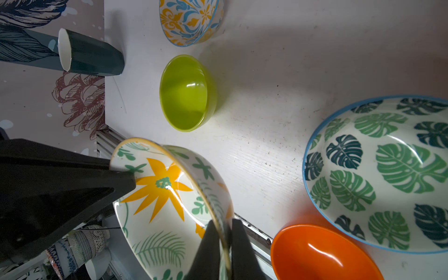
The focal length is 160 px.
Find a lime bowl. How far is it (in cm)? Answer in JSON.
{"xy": [189, 95], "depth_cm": 29.3}
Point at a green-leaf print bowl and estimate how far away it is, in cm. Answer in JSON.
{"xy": [375, 159], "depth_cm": 16.2}
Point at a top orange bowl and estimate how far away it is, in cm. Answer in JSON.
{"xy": [313, 253], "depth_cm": 21.4}
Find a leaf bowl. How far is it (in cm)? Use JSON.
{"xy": [179, 197], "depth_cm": 15.5}
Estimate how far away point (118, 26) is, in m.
0.413
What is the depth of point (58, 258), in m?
0.570
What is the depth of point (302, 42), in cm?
20.3
